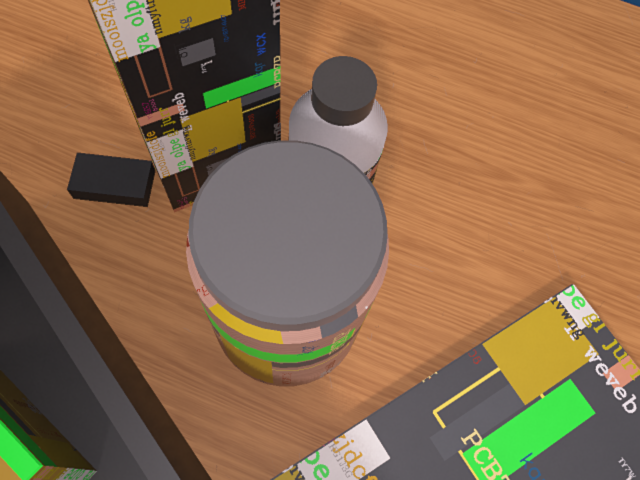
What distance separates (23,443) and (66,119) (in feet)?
0.74

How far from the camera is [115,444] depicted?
34.1 cm

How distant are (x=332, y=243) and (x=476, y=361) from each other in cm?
15.3

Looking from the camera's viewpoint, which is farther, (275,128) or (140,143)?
(140,143)

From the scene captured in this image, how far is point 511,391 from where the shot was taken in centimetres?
35.0

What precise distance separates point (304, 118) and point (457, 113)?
0.515ft

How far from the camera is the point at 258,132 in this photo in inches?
13.86

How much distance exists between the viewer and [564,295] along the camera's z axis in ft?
1.22

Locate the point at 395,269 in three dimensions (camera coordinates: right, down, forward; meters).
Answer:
(0.046, 0.018, 0.388)

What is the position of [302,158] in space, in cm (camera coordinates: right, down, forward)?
(-0.7, -3.3, 25.7)

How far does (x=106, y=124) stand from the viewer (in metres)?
0.41

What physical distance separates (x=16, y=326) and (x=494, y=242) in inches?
11.24

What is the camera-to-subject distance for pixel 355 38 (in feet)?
1.47

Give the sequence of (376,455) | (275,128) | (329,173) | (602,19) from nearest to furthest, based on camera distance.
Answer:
(329,173) < (376,455) < (275,128) < (602,19)

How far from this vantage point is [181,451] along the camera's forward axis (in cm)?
29.0

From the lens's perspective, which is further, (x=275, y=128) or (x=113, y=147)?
(x=113, y=147)

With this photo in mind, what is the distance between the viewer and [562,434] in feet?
1.13

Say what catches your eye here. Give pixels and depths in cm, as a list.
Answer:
- block (111, 179): 38.5 cm
